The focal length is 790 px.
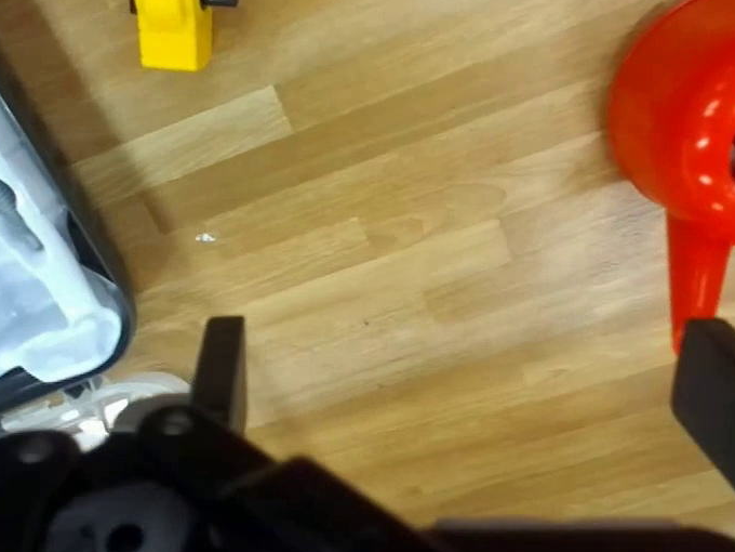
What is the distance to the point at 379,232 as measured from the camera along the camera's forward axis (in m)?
0.43

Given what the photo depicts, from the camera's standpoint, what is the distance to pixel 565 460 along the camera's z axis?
500 mm

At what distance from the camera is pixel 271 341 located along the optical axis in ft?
1.52

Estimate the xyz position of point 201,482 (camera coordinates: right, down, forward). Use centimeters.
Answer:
(-2.1, 2.6, 10.1)

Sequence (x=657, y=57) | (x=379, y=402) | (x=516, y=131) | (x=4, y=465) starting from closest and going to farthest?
(x=4, y=465) < (x=657, y=57) < (x=516, y=131) < (x=379, y=402)

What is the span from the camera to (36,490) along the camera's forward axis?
9.7 centimetres

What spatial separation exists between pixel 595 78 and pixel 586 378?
6.91 inches

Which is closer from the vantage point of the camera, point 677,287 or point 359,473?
point 677,287

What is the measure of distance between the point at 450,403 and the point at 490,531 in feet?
1.27

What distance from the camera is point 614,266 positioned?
441 millimetres

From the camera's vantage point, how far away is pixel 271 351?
0.47 meters

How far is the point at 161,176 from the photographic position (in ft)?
1.37

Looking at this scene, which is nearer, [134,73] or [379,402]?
[134,73]

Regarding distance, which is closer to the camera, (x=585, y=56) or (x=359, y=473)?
(x=585, y=56)

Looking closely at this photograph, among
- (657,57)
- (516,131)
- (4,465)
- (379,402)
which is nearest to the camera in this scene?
(4,465)

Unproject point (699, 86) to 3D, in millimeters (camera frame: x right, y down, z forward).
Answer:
(134, -77, 327)

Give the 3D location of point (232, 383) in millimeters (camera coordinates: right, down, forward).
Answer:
(-22, 17, 128)

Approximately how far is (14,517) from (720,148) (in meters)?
0.31

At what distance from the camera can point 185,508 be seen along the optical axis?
104mm

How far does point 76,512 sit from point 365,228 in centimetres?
33.3

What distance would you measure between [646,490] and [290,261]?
0.27 meters

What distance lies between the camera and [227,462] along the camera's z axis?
0.347 feet

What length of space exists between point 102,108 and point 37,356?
0.13 meters
